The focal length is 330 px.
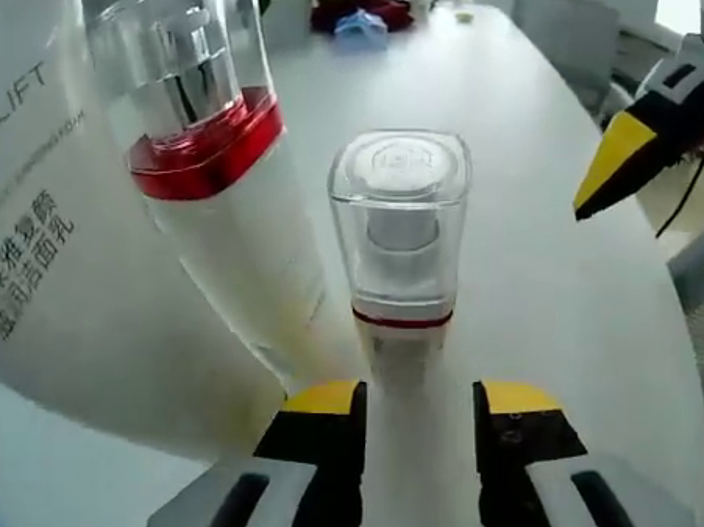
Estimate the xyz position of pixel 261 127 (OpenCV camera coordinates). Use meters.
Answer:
(-0.023, -0.033, 0.075)

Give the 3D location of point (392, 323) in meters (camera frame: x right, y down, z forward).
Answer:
(0.010, 0.016, 0.086)

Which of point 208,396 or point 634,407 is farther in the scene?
point 634,407

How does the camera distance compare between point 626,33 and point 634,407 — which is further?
point 626,33

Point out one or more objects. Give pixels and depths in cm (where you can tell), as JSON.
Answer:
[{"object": "big white tube", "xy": [28, 250]}, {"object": "taller bottle", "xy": [199, 109], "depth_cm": 6.3}, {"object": "small white bottle", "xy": [401, 233], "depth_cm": 6.4}, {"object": "white table", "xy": [565, 295], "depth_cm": 16.8}]

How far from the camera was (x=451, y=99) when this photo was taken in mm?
351

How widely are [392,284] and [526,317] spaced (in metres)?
0.127

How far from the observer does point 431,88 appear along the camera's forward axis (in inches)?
14.87

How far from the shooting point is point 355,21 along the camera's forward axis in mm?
517

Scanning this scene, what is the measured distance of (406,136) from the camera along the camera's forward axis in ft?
0.228

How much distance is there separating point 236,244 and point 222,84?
0.127ft

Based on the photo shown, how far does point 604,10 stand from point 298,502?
1.495 m

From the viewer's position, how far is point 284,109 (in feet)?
1.231

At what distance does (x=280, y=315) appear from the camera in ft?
0.353

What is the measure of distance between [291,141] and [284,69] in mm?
291

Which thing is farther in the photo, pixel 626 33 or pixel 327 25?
pixel 626 33

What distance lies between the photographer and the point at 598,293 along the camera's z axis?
16.3 cm

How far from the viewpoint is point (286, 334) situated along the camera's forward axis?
0.380ft
